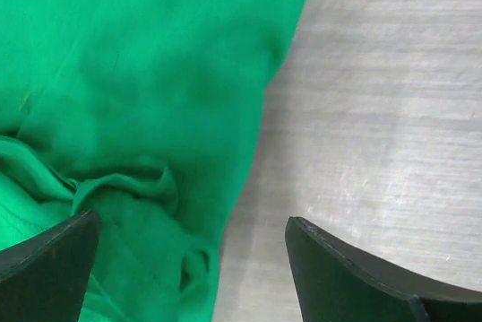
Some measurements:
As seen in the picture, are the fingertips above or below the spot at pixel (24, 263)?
above
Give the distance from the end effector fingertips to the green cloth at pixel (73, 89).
~3.1 in
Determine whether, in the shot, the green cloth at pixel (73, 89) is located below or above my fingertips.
above
